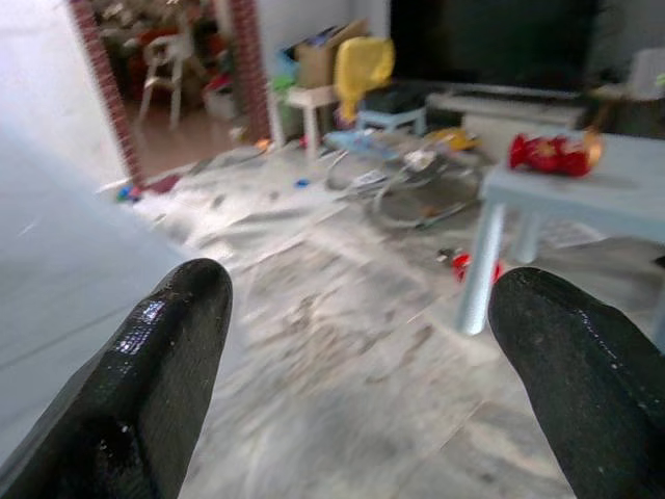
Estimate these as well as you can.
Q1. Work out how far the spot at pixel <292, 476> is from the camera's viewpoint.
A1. The camera is 85.5 cm from the spot at pixel <292, 476>.

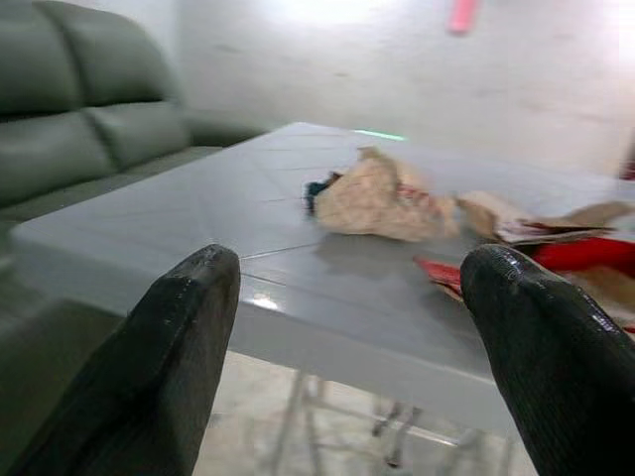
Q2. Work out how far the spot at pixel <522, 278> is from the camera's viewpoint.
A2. The camera is 7.8 cm from the spot at pixel <522, 278>.

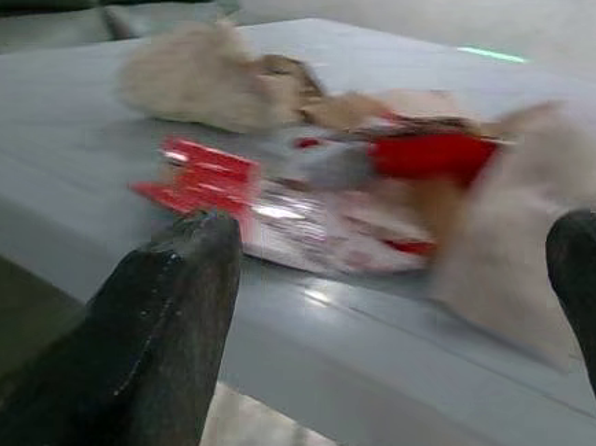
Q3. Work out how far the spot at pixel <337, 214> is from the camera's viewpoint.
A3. The camera is 26.8 cm from the spot at pixel <337, 214>.

